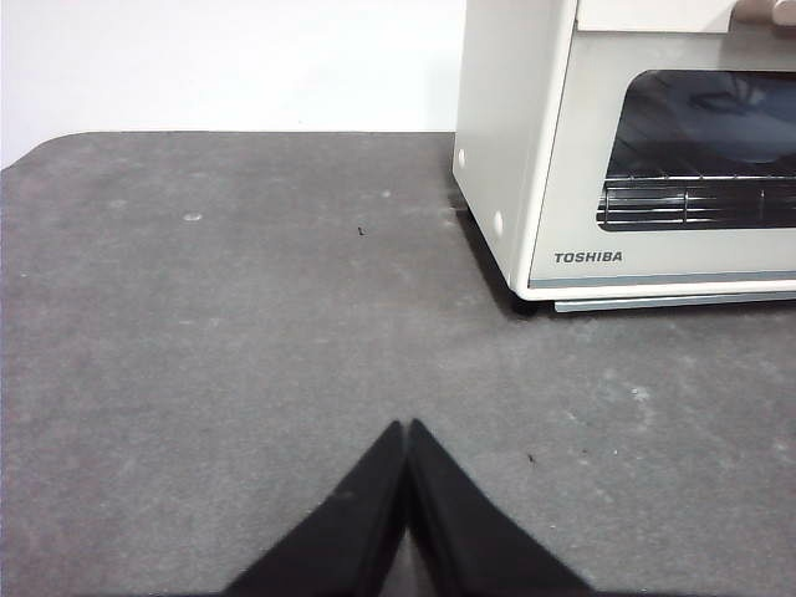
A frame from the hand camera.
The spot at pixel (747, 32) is 0.176 metres above the table.
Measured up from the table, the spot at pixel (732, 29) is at 0.177 metres.
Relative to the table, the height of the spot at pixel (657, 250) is 0.057 metres.
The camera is 0.211 metres above the table.
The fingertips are 0.119 metres off the table.
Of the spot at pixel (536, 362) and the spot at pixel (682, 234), the spot at pixel (536, 362) is lower.
